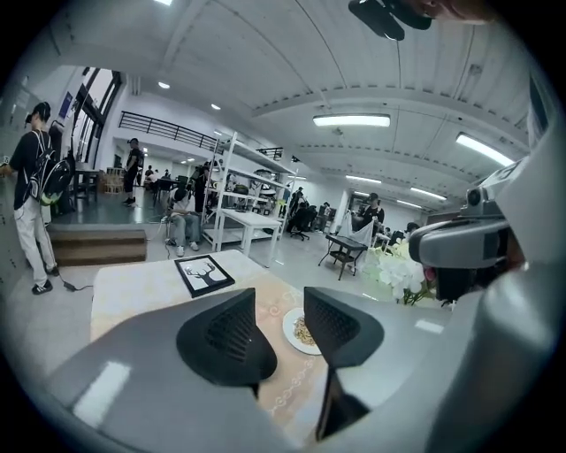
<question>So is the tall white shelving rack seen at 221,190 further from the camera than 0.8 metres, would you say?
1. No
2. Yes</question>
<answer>2.</answer>
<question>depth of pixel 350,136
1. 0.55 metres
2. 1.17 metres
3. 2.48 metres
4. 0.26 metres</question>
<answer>3.</answer>
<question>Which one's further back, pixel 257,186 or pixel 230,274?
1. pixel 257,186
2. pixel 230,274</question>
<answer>1.</answer>
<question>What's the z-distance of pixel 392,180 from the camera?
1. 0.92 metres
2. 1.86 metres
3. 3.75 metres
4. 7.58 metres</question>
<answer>3.</answer>
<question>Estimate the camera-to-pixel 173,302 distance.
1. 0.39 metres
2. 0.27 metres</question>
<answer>2.</answer>
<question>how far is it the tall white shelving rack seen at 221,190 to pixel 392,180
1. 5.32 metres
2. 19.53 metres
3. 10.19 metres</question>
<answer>1.</answer>
